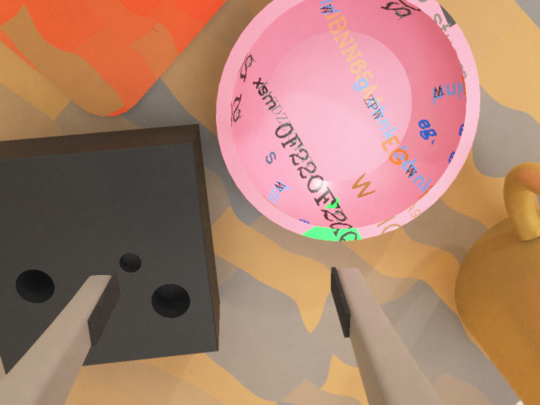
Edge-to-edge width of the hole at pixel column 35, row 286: 1.3 cm
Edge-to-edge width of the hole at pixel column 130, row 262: 0.7 cm
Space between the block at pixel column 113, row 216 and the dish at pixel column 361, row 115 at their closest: 0.8 cm
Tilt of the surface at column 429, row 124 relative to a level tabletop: 46°
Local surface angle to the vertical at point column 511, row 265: 2°
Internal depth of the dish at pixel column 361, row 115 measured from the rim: 2.0 cm
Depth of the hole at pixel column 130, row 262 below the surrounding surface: 0.5 cm
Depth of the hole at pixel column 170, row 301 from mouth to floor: 1.3 cm
